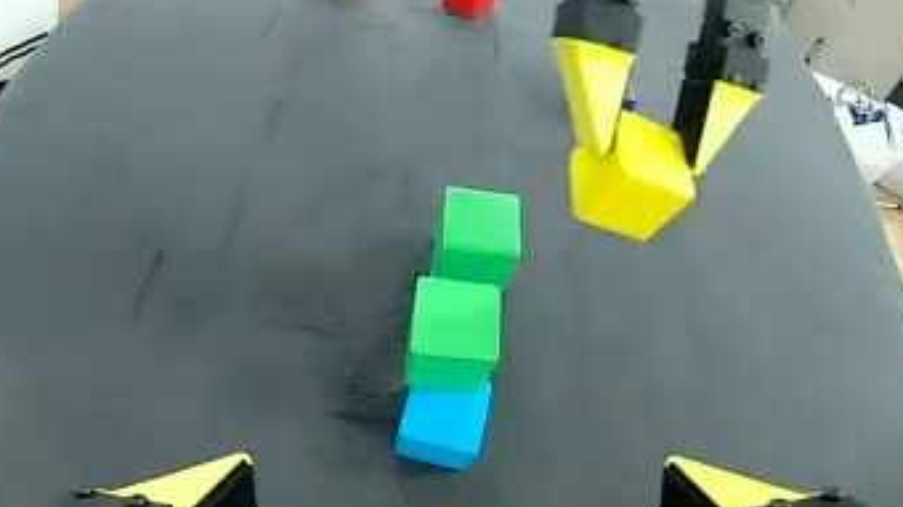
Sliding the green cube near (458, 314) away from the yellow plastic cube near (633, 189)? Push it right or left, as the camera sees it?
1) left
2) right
1) left
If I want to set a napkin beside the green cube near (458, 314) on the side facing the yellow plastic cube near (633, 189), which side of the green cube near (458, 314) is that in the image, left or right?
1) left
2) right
2) right
